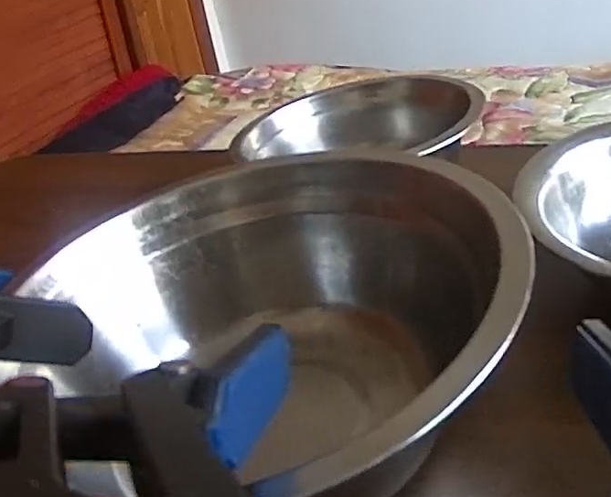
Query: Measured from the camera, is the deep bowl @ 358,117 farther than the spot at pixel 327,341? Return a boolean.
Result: True
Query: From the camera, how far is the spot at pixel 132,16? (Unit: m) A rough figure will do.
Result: 1.36 metres
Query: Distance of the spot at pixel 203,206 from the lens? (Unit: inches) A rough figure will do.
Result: 9 inches
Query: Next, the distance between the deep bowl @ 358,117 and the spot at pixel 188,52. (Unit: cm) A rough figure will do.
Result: 209 centimetres
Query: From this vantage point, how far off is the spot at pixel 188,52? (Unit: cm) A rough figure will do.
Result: 231 centimetres
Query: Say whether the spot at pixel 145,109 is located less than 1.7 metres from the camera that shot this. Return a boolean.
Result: True
